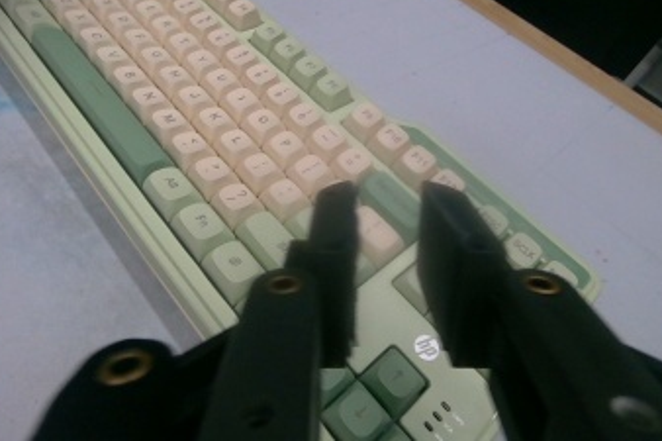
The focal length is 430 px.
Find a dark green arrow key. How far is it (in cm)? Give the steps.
Location: (371, 387)
Opposite edges: (374, 359), (413, 403)
Span in the image = √((413 − 374)² + (403 − 359)²) = 59 px
Real span ≈ 2.0 cm
Depth = focal length × real span / span in the image = 430 × 2.0 / 59 = 14.6 cm
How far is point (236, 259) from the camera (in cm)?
16.5
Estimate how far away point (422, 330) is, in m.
0.169
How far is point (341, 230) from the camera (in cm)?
8.7
